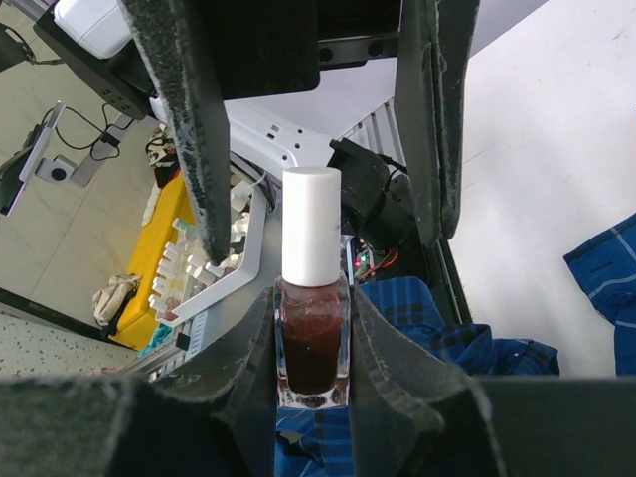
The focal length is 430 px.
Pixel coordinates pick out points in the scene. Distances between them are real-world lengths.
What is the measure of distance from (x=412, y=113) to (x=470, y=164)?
0.428m

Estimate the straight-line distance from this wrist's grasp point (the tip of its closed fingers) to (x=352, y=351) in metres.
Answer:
0.036

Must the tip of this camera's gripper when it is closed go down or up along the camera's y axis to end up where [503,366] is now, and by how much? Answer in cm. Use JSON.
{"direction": "down", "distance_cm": 6.2}

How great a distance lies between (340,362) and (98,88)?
43.7cm

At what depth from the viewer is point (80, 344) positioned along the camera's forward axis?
2.442 metres

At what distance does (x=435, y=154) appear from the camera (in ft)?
0.380

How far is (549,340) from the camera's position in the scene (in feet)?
1.150

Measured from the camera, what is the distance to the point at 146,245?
274.7 centimetres

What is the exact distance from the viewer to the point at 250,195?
858 millimetres

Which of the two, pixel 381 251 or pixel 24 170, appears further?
pixel 24 170

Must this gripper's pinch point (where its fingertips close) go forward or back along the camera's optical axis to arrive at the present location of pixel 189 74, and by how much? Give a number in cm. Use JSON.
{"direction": "back", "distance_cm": 3.8}

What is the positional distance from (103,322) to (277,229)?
2070 mm

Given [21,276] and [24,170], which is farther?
[21,276]

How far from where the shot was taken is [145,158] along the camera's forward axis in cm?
329.7

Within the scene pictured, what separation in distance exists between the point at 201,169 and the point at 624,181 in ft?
1.326

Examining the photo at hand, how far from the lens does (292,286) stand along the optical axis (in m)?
0.116

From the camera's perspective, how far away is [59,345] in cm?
236.1

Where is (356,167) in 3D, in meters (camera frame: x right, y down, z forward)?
(0.043, -0.080, 0.486)

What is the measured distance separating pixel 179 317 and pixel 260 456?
792mm

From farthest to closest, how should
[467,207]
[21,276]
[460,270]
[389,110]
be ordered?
1. [21,276]
2. [389,110]
3. [467,207]
4. [460,270]

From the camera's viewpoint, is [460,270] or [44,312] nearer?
[460,270]

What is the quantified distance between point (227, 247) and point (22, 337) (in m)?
2.672

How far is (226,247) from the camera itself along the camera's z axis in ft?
0.404

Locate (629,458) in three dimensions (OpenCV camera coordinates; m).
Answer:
(0.022, 0.016, 0.030)

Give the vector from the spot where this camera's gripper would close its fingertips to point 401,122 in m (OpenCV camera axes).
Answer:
(0.030, -0.060, 0.001)

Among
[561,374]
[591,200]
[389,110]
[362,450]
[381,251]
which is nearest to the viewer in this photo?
[362,450]

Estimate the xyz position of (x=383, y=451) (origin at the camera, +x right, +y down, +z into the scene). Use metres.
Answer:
(0.010, 0.034, 0.067)
